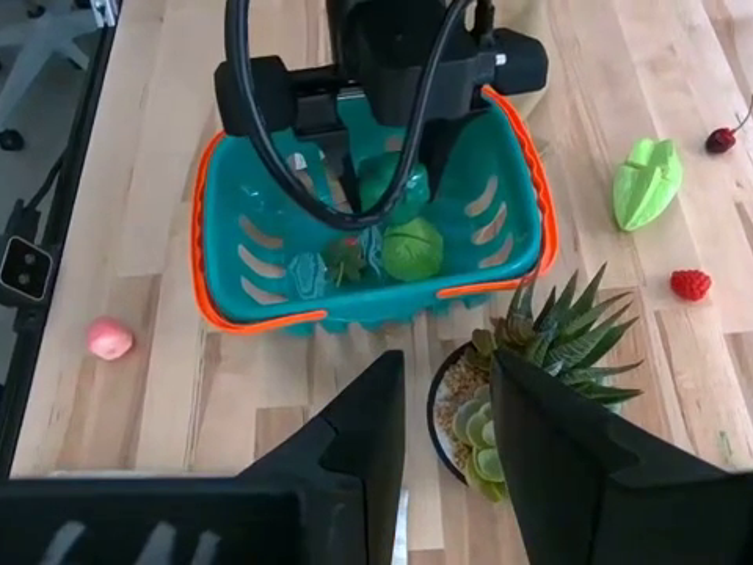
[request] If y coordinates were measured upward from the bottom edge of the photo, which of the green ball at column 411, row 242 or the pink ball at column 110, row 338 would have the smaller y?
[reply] the pink ball
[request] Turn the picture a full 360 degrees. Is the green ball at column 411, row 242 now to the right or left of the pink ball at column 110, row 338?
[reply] right
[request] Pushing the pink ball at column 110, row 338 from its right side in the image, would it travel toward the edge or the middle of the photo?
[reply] the edge
